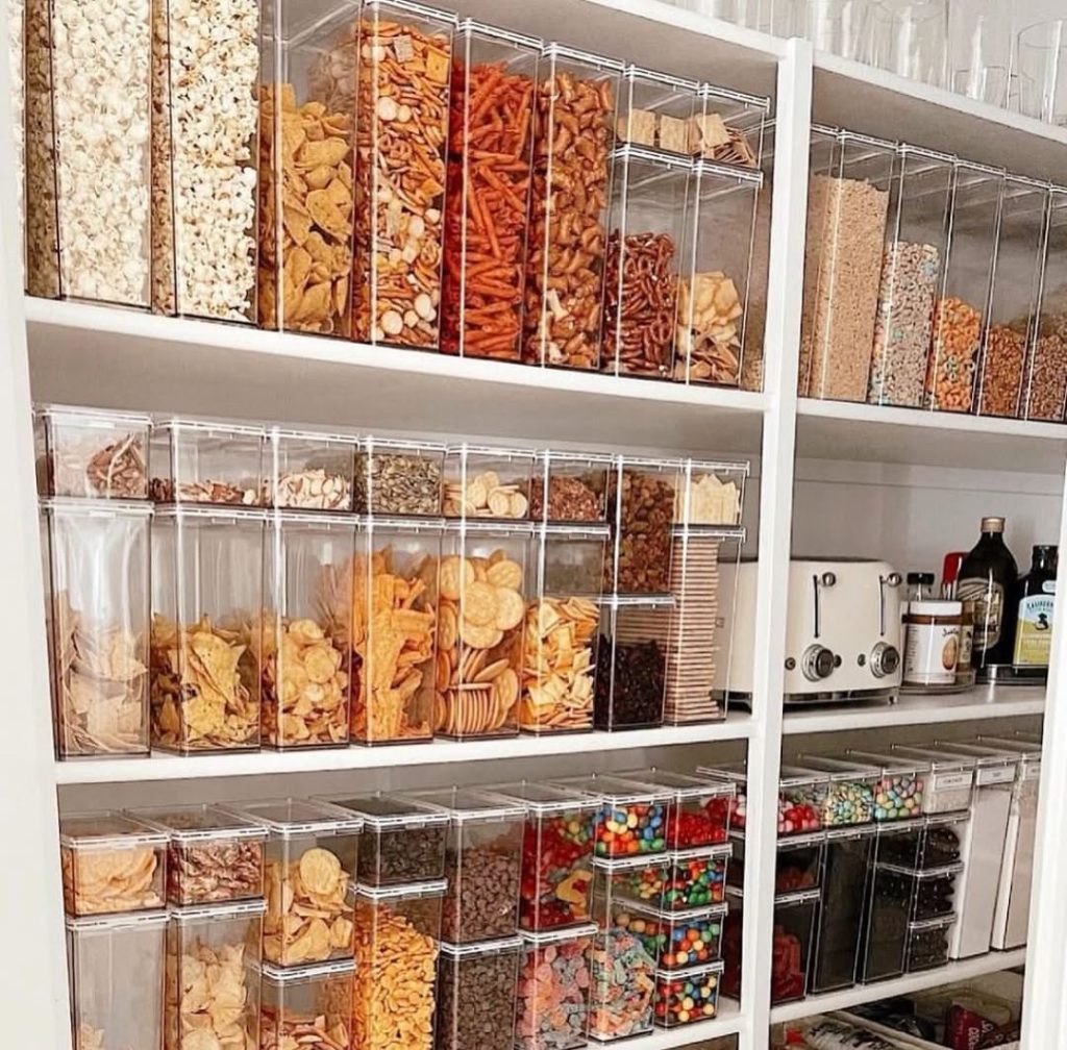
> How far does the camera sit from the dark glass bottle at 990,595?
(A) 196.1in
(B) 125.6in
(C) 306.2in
(B)
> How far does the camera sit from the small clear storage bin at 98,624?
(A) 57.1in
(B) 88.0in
(B)
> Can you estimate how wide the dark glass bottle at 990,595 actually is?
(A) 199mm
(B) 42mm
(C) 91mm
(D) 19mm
(C)
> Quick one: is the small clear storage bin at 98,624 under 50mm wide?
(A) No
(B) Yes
(A)
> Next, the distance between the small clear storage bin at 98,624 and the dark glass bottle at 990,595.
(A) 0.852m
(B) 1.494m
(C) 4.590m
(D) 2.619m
(B)
